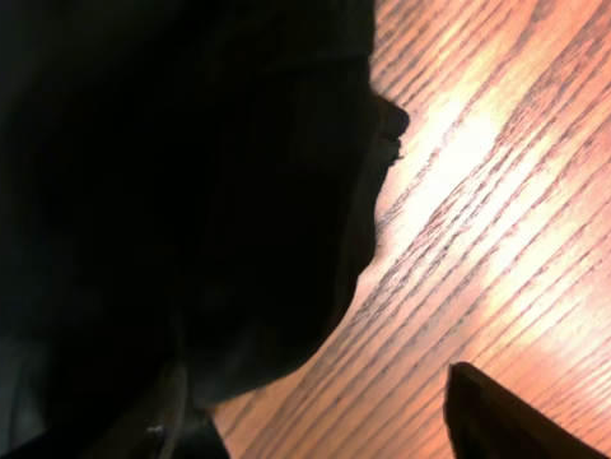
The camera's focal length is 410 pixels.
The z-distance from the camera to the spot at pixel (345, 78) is 3 inches.
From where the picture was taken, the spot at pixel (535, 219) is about 5 inches away.
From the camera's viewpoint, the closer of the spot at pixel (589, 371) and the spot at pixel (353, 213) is the spot at pixel (353, 213).
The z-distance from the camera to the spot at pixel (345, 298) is 5 inches.
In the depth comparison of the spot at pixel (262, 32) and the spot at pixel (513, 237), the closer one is the spot at pixel (262, 32).
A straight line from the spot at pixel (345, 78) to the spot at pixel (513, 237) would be 3 inches long.
